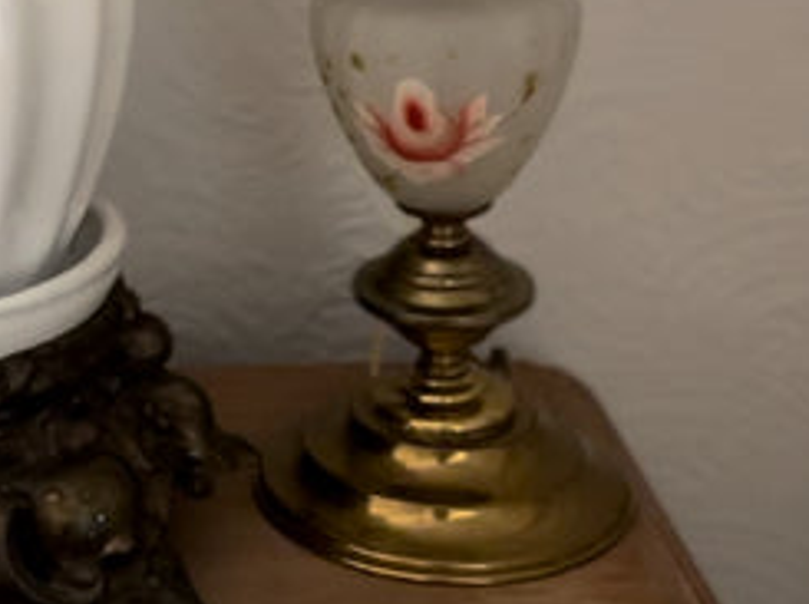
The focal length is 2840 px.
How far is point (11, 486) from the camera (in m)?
0.839
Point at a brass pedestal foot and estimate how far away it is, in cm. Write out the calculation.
Position in the image: (444, 443)
Endpoints: (401, 245), (477, 582)
Span in pixels = √((477 - 401)² + (582 - 245)²) = 345 px
Actual span ≈ 11.4 cm
Depth = focal length × actual span / span in pixels = 2840 × 11.4 / 345 = 93.8 cm
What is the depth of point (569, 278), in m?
1.100
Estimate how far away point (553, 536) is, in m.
0.910
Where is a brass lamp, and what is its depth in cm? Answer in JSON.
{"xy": [447, 1], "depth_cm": 91.2}
